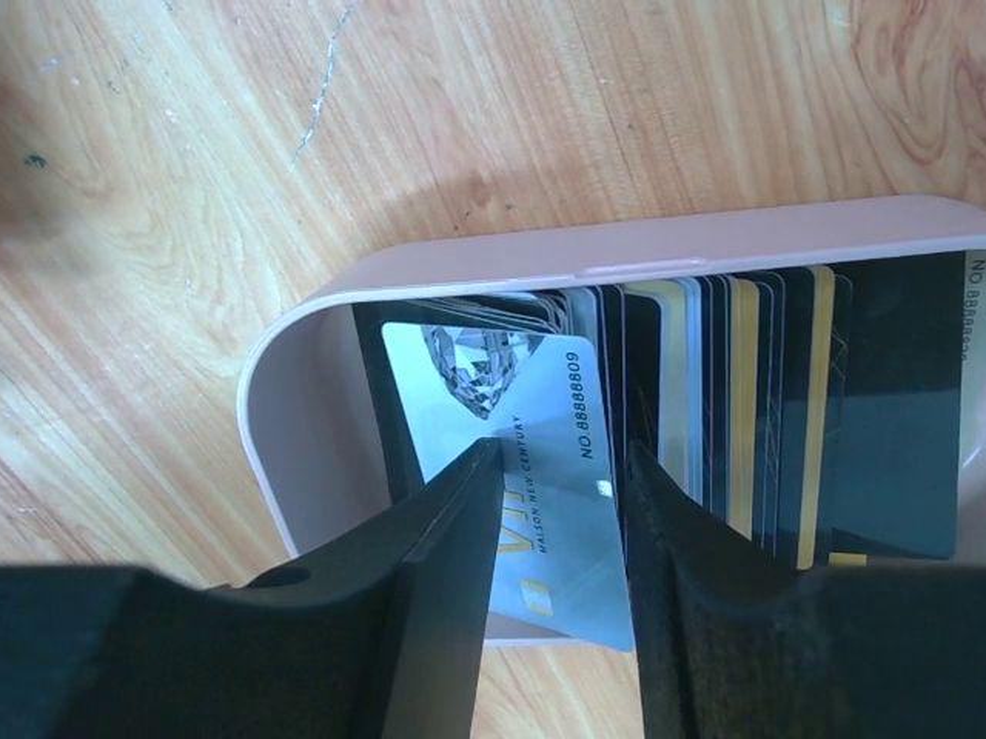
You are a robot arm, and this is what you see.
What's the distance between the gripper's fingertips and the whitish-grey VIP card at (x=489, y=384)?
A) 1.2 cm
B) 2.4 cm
B
